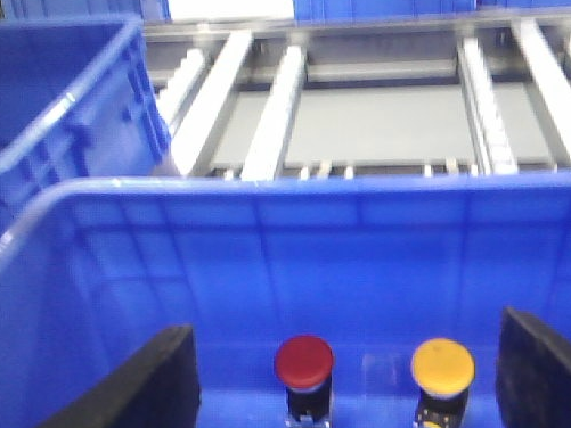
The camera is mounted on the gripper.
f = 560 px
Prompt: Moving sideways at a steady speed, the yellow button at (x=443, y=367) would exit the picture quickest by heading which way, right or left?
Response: right

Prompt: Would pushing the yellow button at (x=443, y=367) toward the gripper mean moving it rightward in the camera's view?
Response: no

